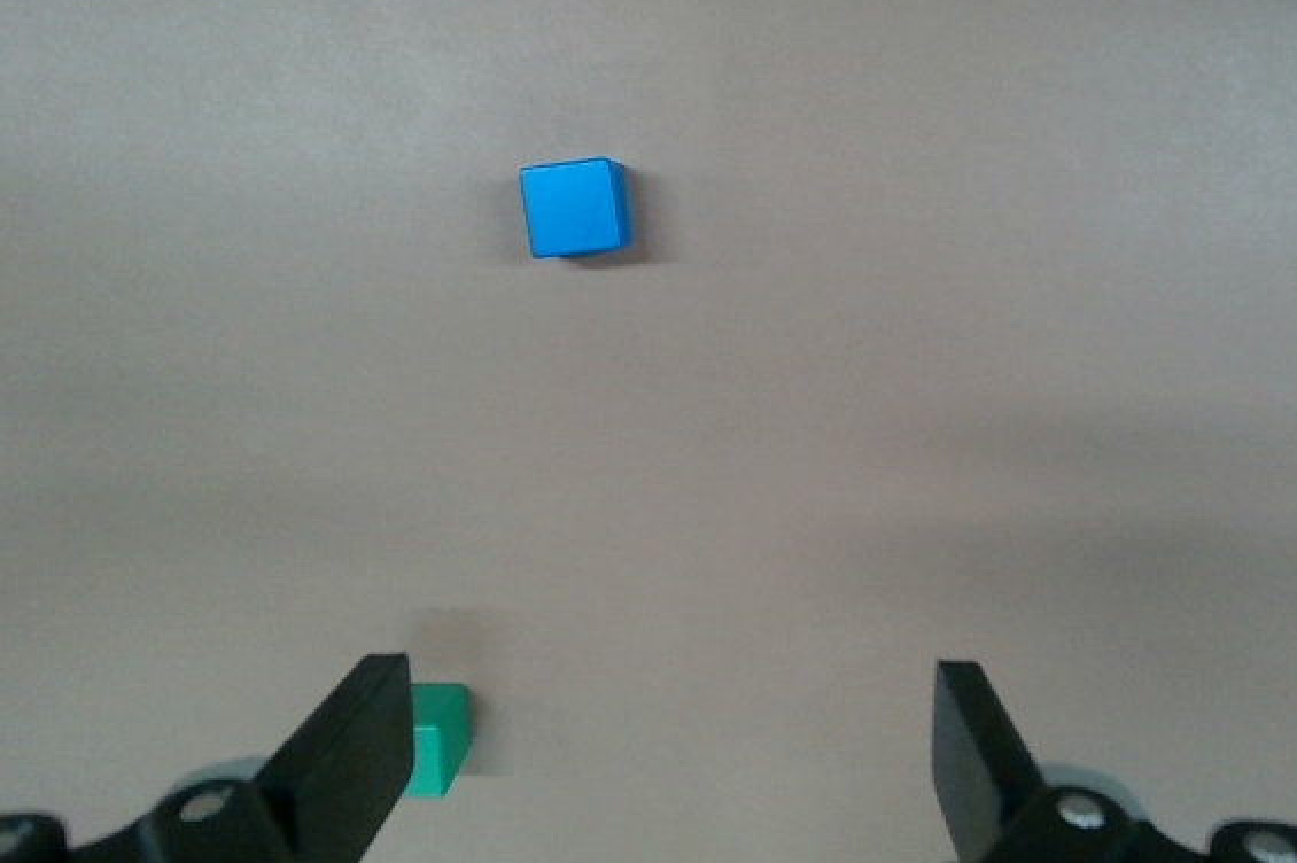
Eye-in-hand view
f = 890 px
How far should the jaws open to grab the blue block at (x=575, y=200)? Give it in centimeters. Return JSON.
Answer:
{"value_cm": 5.3}
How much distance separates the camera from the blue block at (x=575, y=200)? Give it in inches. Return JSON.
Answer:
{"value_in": 18.8}
